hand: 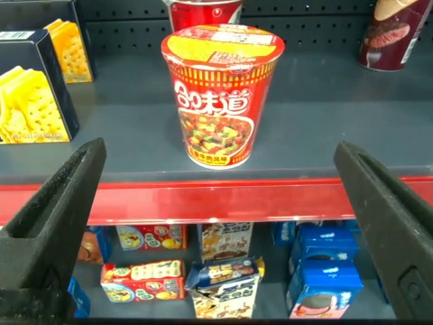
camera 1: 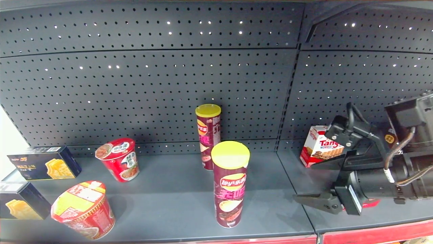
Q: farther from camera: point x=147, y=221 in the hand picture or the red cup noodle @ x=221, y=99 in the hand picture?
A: Point x=147, y=221 in the hand picture, I'd say.
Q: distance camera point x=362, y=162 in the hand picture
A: Looks like 111 millimetres.
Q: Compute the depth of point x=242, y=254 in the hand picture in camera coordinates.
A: Around 598 millimetres.
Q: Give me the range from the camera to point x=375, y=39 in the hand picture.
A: Its depth is about 400 millimetres.
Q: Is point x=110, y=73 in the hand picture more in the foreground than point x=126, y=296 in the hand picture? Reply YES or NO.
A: YES
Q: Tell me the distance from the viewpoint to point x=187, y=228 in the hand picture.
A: Looks like 585 millimetres.
